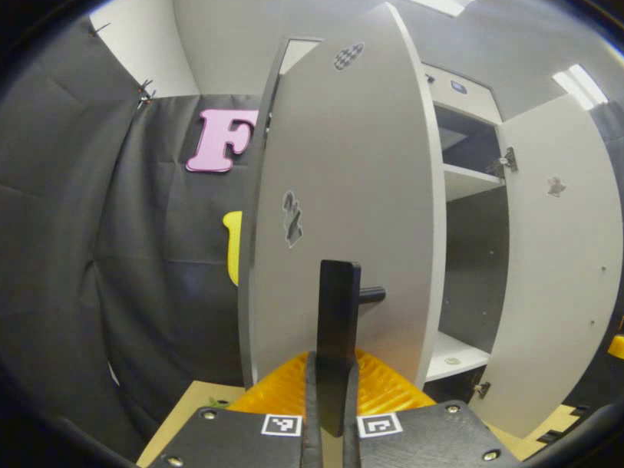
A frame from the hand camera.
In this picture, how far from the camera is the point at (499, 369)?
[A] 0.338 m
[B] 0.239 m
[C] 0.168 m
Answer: [A]
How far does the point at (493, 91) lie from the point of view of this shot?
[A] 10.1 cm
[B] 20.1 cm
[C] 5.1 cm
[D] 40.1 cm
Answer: [D]
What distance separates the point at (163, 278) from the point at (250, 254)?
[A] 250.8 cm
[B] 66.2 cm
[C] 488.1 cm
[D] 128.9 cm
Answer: [B]
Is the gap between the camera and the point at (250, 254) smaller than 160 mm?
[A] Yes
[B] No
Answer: [B]
